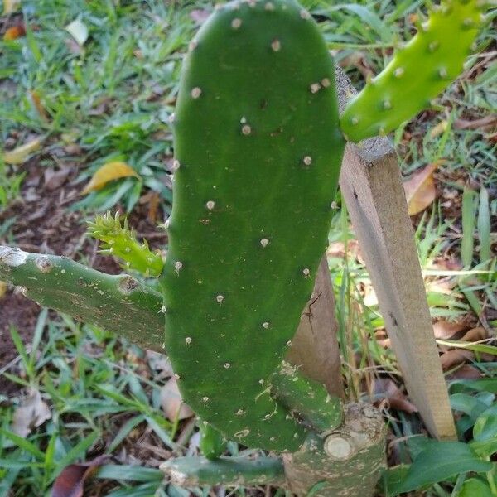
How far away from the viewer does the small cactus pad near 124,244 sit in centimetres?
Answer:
72.6 cm.
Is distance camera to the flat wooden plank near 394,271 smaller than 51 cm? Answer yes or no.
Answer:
No.
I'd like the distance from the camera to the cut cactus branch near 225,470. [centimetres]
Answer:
96.1 cm.
